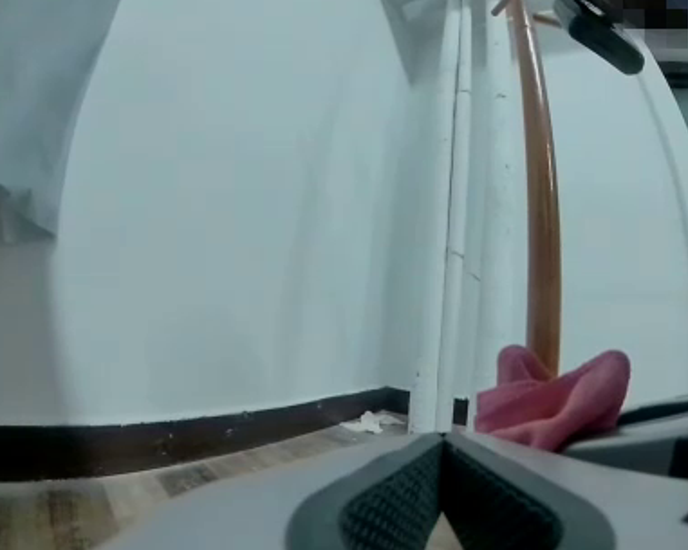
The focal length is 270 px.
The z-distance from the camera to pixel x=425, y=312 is 67.2 centimeters.
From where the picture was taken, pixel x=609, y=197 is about 55.3 centimeters away.
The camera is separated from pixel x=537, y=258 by 20.7 centimeters.
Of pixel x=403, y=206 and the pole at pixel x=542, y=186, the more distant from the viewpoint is pixel x=403, y=206.
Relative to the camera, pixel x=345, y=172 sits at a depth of 90.0 centimeters.
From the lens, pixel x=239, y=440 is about 58.4 centimeters away.
